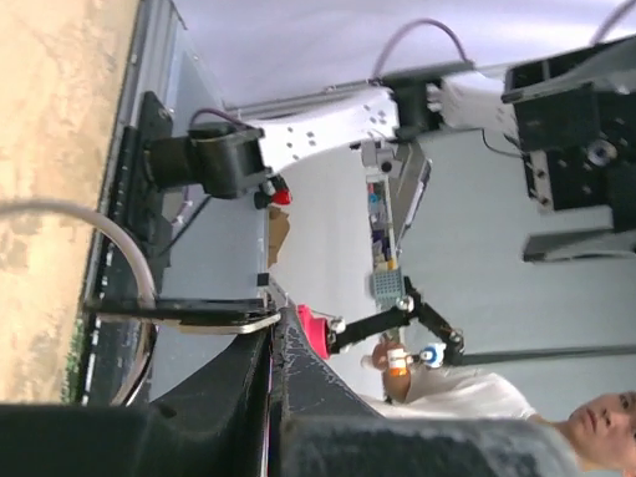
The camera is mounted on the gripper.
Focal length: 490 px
Input: Let me know the depth of the spot at (x=462, y=297). Report lengths in centimetres.
Output: ~307.3 centimetres
Input: Give me the depth of the spot at (x=360, y=262). Report lengths in centimetres.
Output: ~288.3 centimetres
Input: Distance of the spot at (x=624, y=349) from the lens? Report lengths in centimetres.
Output: ~283.0 centimetres
Input: Is the camera more than 41 centimetres away from the spot at (x=208, y=16)? Answer yes or no.
Output: Yes
Input: Give the depth of the spot at (x=364, y=113) relative to the camera. Report lengths in centimetres.
Output: ~60.7 centimetres
Input: what depth is the spot at (x=611, y=157) at
Report lengths in centimetres.
Output: ~33.4 centimetres
